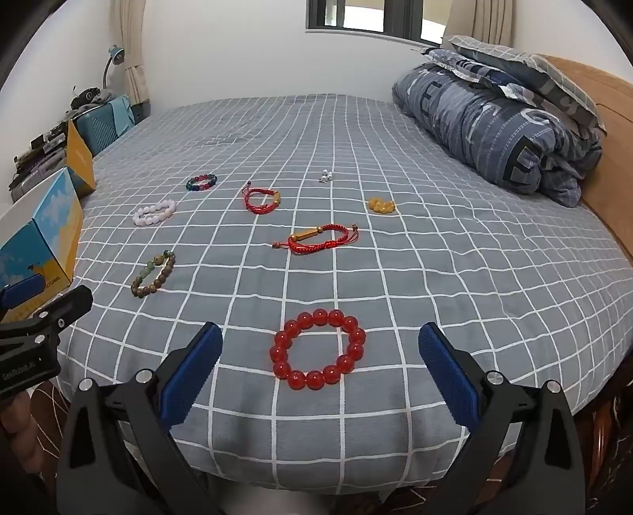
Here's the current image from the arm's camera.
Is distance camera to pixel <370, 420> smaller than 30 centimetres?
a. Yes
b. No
a
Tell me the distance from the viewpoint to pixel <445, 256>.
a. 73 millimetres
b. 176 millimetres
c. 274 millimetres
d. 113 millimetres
c
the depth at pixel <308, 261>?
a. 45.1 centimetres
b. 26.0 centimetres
b
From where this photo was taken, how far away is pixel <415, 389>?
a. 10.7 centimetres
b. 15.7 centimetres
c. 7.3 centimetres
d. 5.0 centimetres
b
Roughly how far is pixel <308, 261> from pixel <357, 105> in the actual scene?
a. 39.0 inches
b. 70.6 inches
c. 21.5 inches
a
